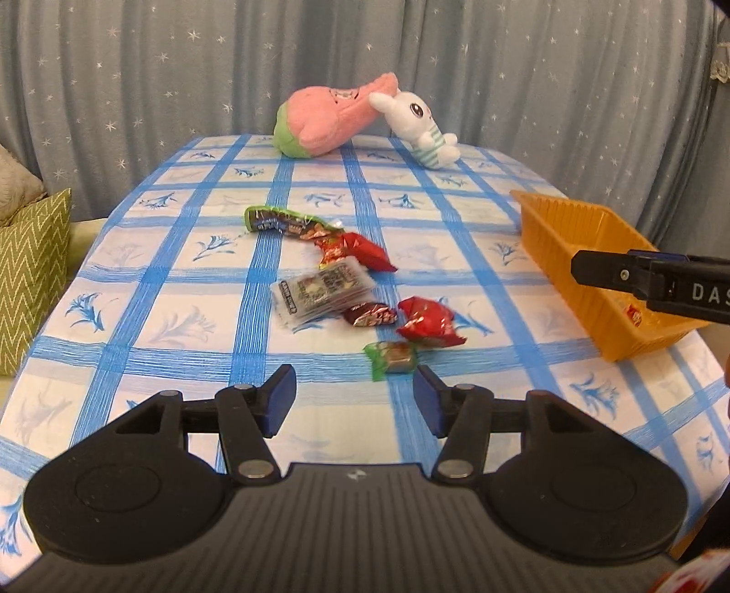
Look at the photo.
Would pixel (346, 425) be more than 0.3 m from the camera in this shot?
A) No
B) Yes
A
